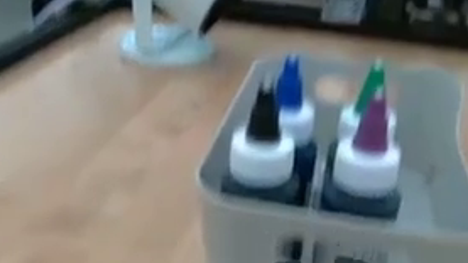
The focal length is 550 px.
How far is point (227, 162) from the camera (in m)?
0.286
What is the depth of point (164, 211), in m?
0.364
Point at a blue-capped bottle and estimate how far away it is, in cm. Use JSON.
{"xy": [294, 105], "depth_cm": 26.6}
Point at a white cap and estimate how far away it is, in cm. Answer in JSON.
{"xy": [261, 161], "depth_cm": 23.6}
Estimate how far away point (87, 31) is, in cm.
66.0
